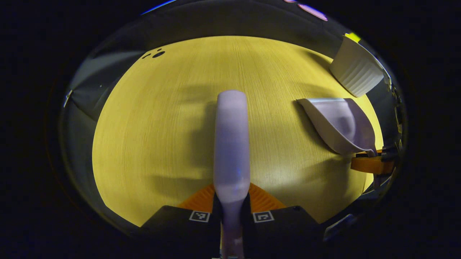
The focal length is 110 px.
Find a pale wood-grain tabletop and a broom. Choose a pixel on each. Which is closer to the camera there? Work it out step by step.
Pale wood-grain tabletop: at (173, 136), depth: about 17.9 cm
Broom: at (232, 144), depth: about 11.8 cm
Depths: 11.8 < 17.9
Answer: broom
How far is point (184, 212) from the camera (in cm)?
6.4
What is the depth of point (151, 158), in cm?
16.7
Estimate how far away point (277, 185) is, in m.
0.153
